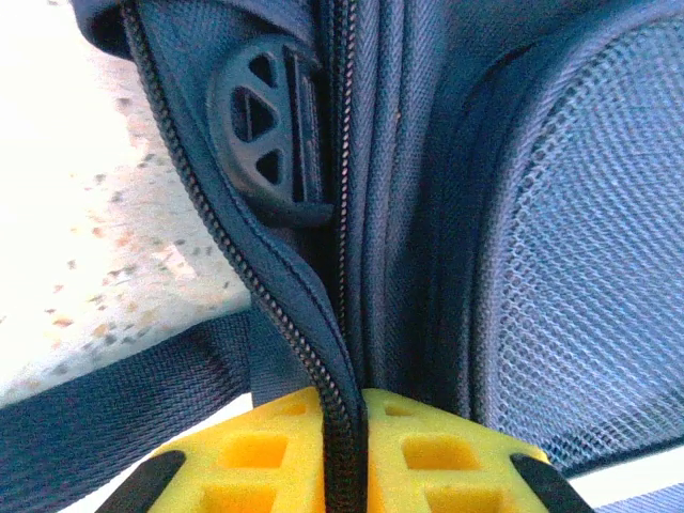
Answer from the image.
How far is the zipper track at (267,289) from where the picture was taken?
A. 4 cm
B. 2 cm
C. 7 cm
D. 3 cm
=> C
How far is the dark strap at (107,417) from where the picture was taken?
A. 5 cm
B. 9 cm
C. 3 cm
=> B
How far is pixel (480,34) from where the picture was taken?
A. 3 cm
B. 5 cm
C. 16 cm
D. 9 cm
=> D
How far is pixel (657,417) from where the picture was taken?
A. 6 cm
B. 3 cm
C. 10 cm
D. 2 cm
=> C
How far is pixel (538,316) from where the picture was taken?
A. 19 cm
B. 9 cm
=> B
